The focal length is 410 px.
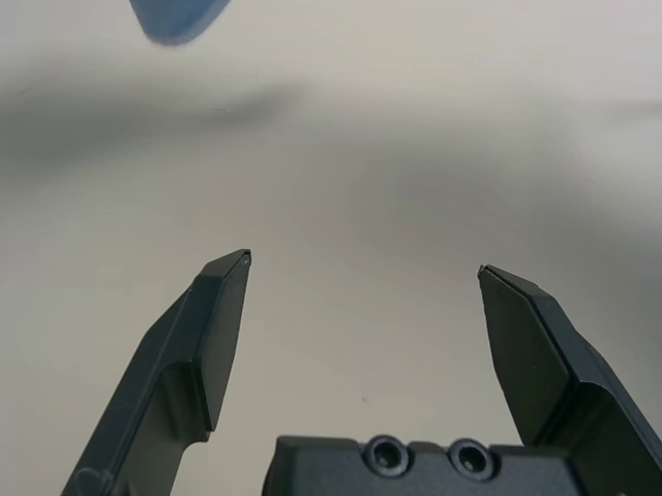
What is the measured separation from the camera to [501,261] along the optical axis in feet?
0.883

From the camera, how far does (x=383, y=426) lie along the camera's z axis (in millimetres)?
222

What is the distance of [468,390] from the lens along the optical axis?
0.740 ft

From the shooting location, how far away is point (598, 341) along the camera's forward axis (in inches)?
9.47
